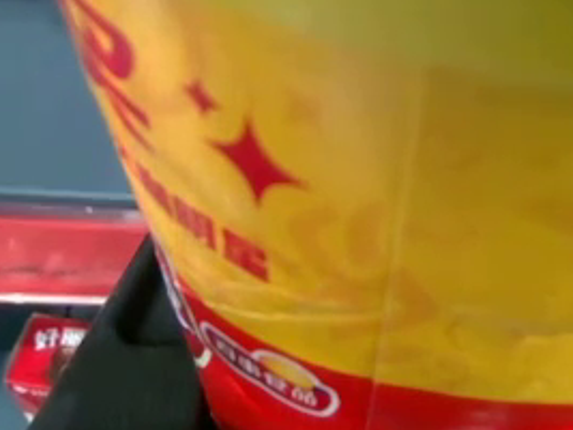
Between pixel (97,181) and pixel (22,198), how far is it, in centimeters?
Approximately 3.1 centimeters.
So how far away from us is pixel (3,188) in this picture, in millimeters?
About 312 millimeters.
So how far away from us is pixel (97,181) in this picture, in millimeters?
It's roughly 315 millimeters from the lens.
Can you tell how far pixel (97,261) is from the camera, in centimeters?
Around 31.7 centimeters.
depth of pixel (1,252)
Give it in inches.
It's 12.4 inches away.
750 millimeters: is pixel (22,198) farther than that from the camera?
No.
